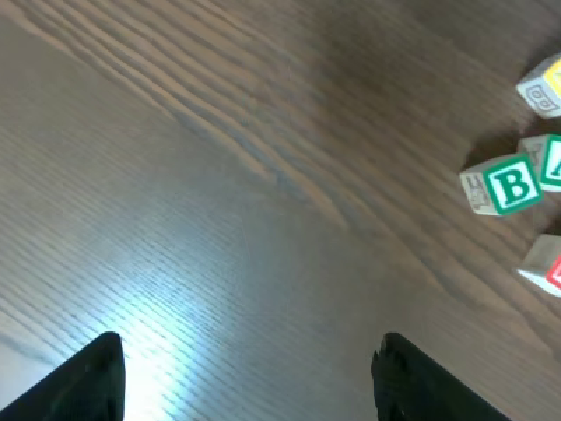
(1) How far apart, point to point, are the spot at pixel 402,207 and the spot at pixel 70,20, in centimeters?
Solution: About 26 cm, straight-line.
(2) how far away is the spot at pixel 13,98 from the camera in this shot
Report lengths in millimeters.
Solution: The camera is 293 mm from the spot at pixel 13,98.
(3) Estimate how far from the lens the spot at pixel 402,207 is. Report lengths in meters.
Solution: 0.31 m from the camera.
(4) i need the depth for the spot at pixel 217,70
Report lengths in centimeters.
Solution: It's 30 cm away.
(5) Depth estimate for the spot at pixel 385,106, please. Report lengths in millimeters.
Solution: Maybe 307 mm.
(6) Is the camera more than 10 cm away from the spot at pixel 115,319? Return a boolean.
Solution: True
